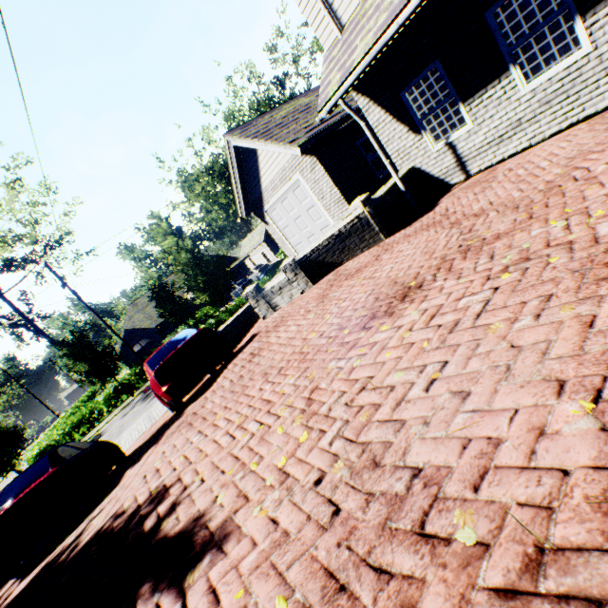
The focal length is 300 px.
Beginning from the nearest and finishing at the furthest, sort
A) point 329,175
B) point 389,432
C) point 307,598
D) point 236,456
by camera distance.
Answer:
point 307,598, point 389,432, point 236,456, point 329,175

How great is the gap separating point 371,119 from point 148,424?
1559cm

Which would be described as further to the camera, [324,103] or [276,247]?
[276,247]

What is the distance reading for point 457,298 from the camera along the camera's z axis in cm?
319

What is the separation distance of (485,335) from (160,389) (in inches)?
261

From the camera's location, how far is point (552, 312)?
2273 millimetres

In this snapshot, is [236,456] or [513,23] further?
[513,23]

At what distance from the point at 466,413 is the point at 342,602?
126 centimetres

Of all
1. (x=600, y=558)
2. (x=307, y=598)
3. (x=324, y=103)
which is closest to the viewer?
(x=600, y=558)

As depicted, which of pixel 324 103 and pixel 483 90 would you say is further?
pixel 324 103

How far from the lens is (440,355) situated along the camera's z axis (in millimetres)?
2609

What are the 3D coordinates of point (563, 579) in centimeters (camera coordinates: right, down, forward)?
(98, 104, 115)

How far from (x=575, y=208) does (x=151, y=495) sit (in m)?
6.17

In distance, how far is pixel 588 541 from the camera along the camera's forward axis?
120cm

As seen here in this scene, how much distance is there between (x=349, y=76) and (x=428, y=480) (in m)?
7.60

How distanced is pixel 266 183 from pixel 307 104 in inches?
139

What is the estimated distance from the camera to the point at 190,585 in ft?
7.49

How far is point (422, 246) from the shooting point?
5.25 meters

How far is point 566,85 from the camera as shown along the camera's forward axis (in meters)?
5.47

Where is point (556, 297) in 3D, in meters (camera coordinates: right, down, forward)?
(1.97, -0.05, 2.37)

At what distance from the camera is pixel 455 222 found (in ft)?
17.5

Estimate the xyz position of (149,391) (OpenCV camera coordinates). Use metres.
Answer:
(-11.43, 6.51, 22.52)

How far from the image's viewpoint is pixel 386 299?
4.25 m
